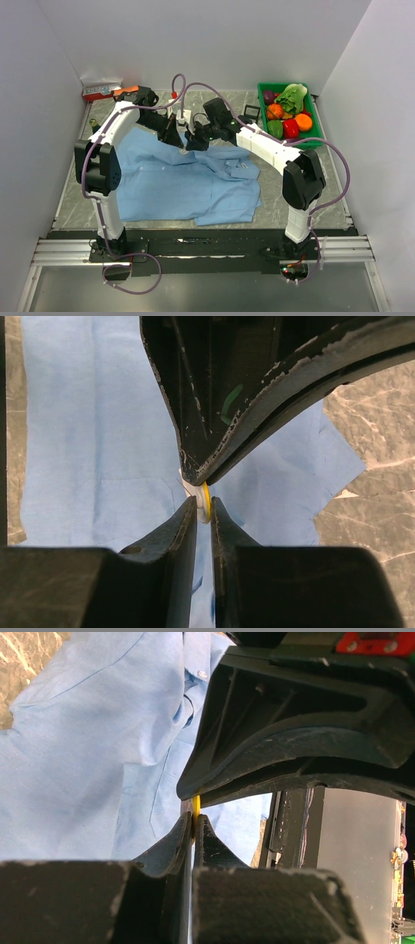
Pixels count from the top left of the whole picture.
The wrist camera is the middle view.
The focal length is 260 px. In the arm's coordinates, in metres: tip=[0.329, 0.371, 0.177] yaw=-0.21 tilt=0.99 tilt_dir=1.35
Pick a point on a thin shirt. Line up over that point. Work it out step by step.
Thin shirt: at (84, 433)
Spot straight below the gripper: (206, 501)
Offset right in the picture ≈ -0.151 m
Offset up in the picture ≈ 0.081 m
Picture right, in the arm's axes = (cos(yaw), sin(yaw)) = (cos(-0.21), sin(-0.21)) = (0.978, -0.208)
Picture up, in the arm's axes = (-sin(yaw), cos(yaw)) = (0.208, 0.978)
Move = offset right * picture right + offset up * picture up = -0.151 * (0.978, -0.208) + 0.081 * (0.208, 0.978) = (-0.131, 0.111) m
Target = tip + move = (0.329, 0.371) + (-0.131, 0.111) = (0.198, 0.482) m
Length of the move = sqrt((-0.131)^2 + 0.111^2) = 0.172 m
Lined up to begin with (within 0.02 m)? 0.172 >= 0.02, so no
